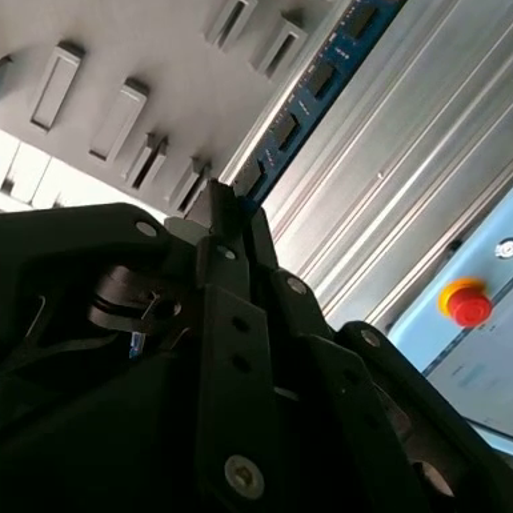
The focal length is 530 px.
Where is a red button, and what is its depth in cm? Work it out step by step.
Pixel: (469, 308)
Edge pixels: (454, 292), (483, 322)
Apparent span = sqrt((483 - 454)^2 + (322 - 292)^2) = 42 px
Actual span ≈ 3.1 cm
Depth = focal length * actual span / apparent span = 530 * 3.1 / 42 = 39.1 cm
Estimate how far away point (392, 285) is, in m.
0.44
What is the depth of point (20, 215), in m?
0.10
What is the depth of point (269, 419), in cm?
8.0
